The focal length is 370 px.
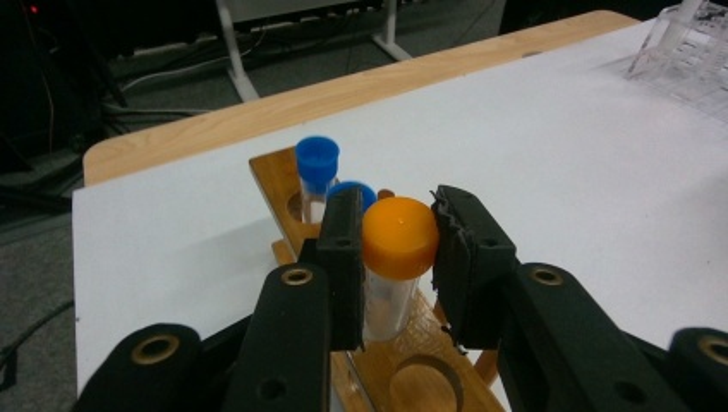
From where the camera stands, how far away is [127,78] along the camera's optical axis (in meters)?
1.644

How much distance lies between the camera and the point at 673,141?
346 mm

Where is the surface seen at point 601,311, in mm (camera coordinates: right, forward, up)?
(39, 61, -17)

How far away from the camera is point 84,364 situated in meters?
0.205

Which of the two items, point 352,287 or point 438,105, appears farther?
point 438,105

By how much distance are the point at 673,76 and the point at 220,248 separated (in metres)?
0.482

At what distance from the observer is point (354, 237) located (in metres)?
0.081

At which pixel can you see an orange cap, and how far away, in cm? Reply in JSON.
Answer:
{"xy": [399, 236], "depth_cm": 9.4}

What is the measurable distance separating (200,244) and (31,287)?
3.396 ft

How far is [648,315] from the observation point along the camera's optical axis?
0.742 ft

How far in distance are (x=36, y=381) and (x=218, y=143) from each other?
2.745 ft

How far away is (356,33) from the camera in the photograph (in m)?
2.000

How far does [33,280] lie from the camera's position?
0.971m

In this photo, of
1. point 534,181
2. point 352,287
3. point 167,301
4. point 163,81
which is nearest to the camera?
point 352,287

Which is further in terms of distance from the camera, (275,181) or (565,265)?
(565,265)

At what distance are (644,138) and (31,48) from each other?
1411 mm

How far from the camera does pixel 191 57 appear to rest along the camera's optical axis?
1770 mm

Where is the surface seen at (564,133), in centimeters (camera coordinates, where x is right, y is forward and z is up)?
(19.1, 35.4, 7.0)
